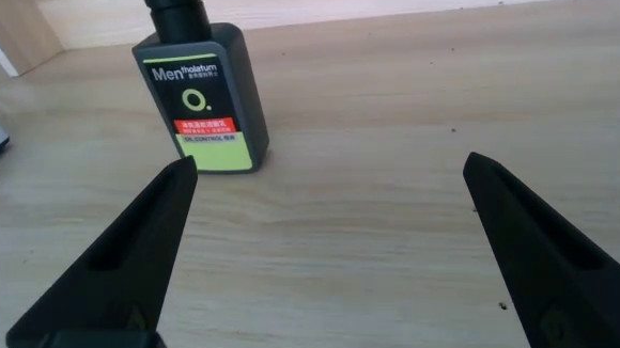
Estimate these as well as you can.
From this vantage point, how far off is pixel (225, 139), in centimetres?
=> Estimated at 24.7 cm.
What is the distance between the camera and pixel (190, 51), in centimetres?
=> Around 21.1 cm.
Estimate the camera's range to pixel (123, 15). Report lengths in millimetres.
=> I'd say 519 mm.
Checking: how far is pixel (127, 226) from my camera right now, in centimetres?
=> Maybe 8.8 cm.
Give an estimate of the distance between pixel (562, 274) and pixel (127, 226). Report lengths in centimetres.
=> Approximately 10.2 cm.
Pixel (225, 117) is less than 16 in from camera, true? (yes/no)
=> yes
